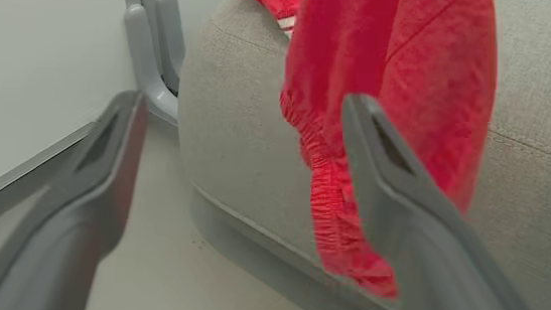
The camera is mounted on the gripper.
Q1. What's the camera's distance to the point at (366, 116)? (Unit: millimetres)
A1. 110 mm

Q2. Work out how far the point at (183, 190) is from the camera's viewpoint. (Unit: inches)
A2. 32.0 in

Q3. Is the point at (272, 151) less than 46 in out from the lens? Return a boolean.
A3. true

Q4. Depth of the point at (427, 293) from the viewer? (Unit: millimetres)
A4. 78 mm

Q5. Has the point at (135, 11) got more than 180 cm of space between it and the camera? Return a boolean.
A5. false

